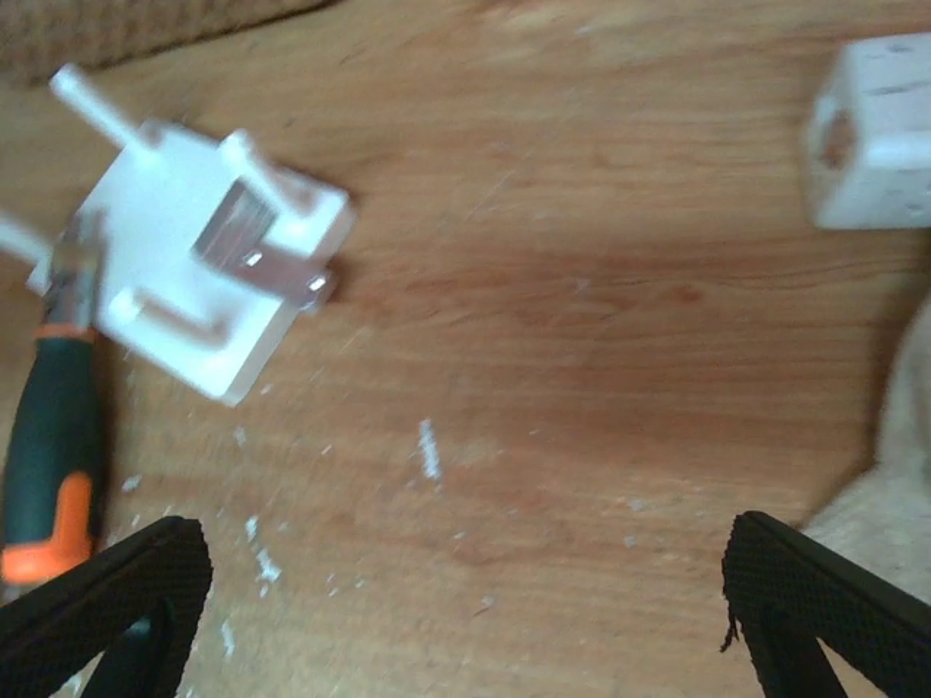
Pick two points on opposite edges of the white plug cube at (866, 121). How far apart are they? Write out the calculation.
True size ≈ 7.2 cm
Edges: (866, 39), (866, 227)
Size in pixels = 227 - 39 = 188 px
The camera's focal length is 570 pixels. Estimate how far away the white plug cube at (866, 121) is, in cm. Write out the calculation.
Depth = focal length × true size / size in pixels = 570 × 7.2 / 188 = 21.8 cm
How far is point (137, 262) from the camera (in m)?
0.310
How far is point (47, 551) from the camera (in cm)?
24.9
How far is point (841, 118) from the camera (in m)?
0.216
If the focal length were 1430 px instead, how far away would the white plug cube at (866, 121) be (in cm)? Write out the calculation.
Depth = focal length × true size / size in pixels = 1430 × 7.2 / 188 = 54.8 cm
